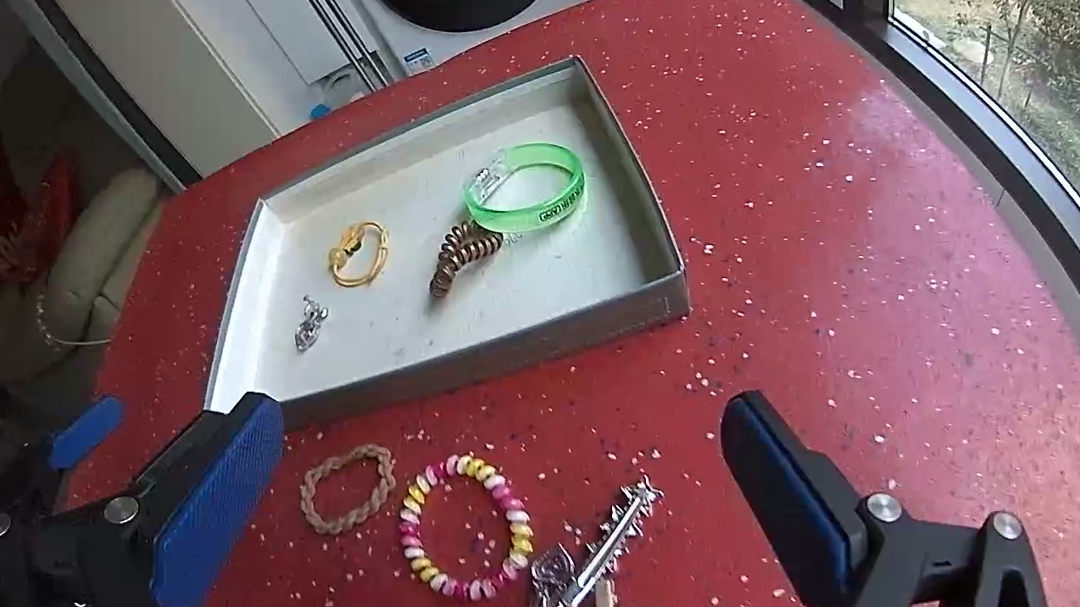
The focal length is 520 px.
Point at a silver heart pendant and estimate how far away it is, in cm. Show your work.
Position in the image: (308, 325)
Opposite edges: (304, 351), (317, 301)
Apparent size = √((317 − 304)² + (351 − 301)²) = 52 px
True size ≈ 3.4 cm
Distance from the camera = focal length × true size ÷ apparent size = 520 × 3.4 ÷ 52 = 34.0 cm
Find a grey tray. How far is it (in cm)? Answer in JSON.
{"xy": [481, 358], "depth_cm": 24.2}
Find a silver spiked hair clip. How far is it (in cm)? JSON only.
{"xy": [621, 527], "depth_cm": 18.6}
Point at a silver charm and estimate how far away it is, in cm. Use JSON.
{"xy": [553, 578], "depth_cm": 18.3}
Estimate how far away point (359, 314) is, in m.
0.32
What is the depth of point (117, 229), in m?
0.98
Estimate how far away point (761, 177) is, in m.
0.27
